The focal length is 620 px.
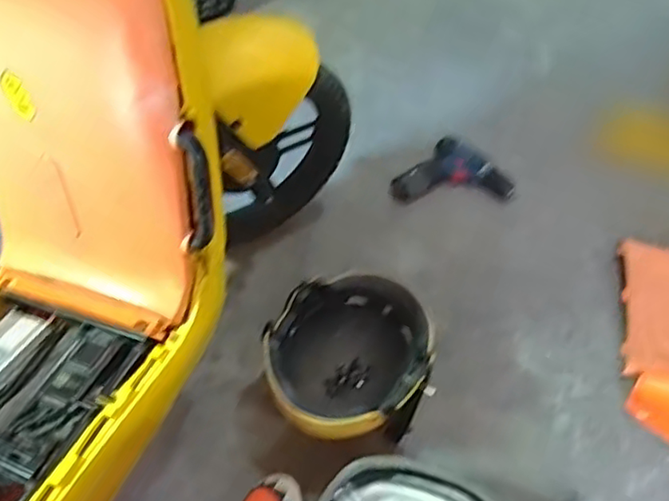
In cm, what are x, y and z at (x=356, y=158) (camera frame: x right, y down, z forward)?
(4.3, -18.1, 122.7)

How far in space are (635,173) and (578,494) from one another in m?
0.584

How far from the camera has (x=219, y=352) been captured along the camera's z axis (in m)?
0.980

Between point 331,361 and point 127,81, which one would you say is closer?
point 127,81

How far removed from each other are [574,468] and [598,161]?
1.857 ft

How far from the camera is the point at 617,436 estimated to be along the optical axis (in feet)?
3.009

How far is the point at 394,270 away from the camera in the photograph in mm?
1098

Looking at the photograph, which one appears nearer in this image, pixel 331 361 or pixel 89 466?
pixel 89 466

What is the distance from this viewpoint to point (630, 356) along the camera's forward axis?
978 mm

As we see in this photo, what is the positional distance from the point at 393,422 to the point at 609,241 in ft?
1.813

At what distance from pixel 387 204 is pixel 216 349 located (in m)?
0.422

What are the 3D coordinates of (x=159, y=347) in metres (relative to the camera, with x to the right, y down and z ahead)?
(-0.198, 0.110, 0.705)

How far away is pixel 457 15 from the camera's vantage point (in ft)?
5.168

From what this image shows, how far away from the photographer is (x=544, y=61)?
4.895ft

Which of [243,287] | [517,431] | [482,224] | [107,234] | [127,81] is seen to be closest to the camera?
[127,81]

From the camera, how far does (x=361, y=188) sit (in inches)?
46.94

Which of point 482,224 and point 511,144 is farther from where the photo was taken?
point 511,144

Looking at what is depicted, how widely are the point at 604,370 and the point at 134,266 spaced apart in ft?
2.391

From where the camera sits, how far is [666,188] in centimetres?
111.1

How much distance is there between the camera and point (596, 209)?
1.158 metres

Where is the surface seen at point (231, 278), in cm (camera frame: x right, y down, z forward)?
(-17.3, 4.8, 105.0)

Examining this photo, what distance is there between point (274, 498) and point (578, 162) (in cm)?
83.0

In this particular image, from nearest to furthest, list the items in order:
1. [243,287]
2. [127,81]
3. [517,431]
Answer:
[127,81], [517,431], [243,287]
